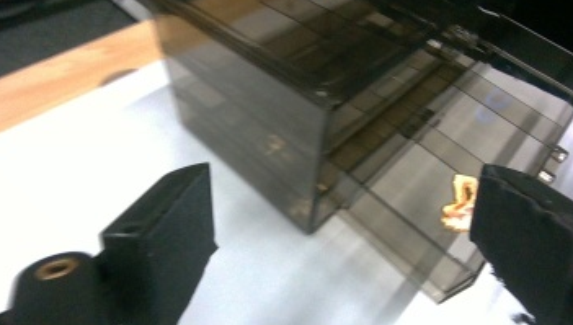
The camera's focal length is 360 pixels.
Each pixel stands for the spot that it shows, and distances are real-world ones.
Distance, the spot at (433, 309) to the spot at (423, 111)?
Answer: They're about 5.3 in apart.
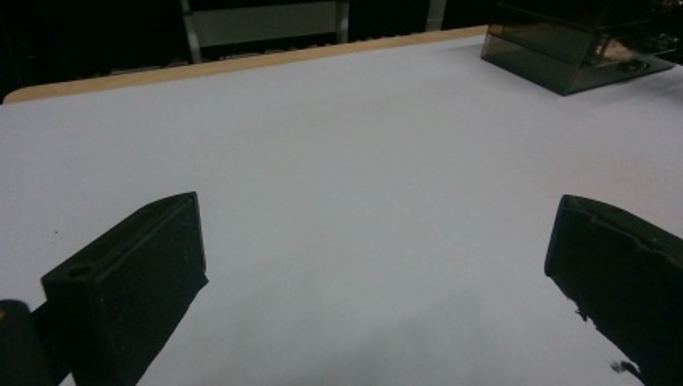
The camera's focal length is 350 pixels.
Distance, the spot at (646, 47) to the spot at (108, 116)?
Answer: They're about 23.1 in apart.
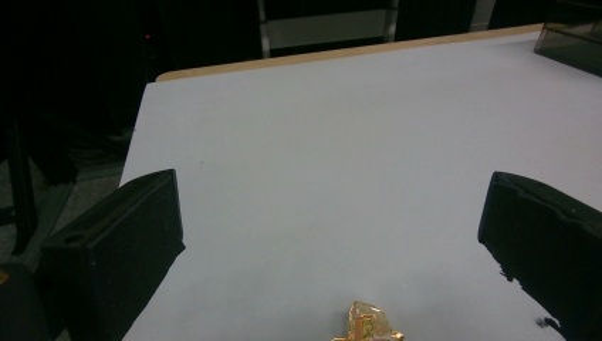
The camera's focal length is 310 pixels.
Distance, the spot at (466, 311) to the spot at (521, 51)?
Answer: They're about 18.1 in apart.
